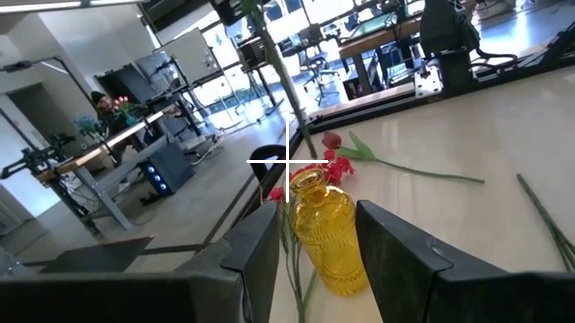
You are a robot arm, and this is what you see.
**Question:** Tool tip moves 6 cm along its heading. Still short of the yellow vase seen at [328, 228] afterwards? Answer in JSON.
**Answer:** {"estimate": true}

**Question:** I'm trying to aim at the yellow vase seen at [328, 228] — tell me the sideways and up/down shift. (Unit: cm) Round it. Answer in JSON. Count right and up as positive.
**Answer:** {"right_cm": 2, "up_cm": -9}

